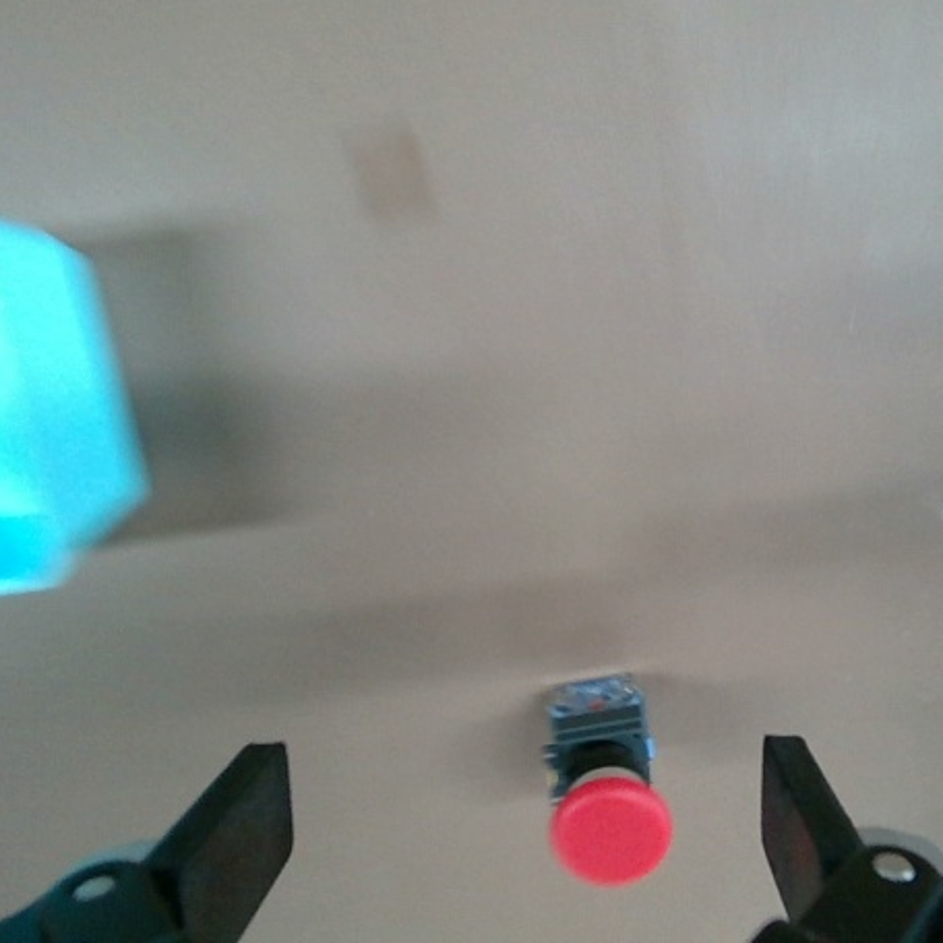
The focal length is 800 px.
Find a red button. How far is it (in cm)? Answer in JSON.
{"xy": [613, 824], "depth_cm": 26.1}
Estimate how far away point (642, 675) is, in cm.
32.5
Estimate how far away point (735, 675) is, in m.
0.328
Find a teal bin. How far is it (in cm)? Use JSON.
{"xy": [25, 445], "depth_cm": 22.0}
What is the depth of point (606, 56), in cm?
27.0
